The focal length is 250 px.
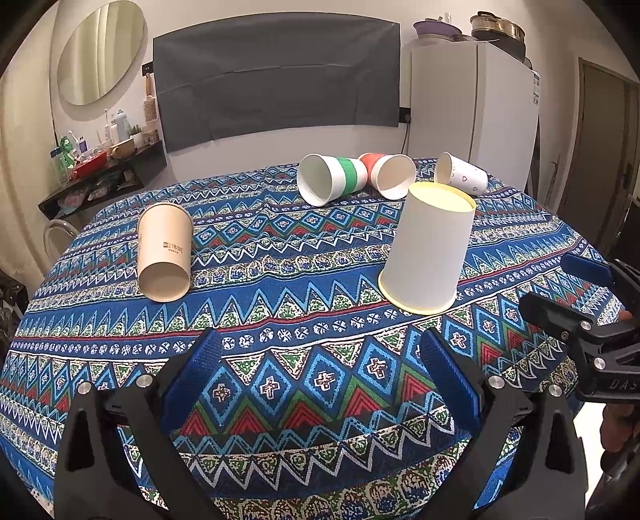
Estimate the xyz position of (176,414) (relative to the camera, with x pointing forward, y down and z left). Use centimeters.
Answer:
(6.1, 5.2, 4.8)

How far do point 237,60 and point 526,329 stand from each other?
48.08 inches

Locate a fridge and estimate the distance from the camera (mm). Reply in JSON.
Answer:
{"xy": [472, 108], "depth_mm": 678}

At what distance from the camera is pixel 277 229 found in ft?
0.970

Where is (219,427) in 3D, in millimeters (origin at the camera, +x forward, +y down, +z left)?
(117, 102, 61)

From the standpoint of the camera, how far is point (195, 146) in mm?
939

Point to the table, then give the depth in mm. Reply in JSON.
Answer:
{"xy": [280, 400], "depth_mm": 134}

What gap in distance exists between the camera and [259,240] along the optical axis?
265 millimetres

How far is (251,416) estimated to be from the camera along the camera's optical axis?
125 mm

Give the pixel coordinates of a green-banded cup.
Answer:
(330, 178)

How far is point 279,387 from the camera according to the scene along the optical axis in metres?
0.140

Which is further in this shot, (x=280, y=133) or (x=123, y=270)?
(x=280, y=133)

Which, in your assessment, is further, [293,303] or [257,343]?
[293,303]

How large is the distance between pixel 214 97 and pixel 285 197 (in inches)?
34.01

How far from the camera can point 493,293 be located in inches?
7.89

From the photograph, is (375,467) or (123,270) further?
(123,270)

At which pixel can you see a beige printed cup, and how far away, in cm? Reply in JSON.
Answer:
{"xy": [164, 252], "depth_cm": 17.9}

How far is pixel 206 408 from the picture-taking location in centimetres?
12.6

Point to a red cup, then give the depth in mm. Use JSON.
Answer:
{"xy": [388, 174], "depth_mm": 354}

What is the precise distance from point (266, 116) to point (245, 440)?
1.136 m

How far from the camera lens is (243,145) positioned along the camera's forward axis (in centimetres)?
100.1

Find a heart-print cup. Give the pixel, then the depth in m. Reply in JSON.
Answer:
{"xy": [462, 172], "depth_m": 0.357}

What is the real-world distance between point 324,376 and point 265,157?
1104 mm
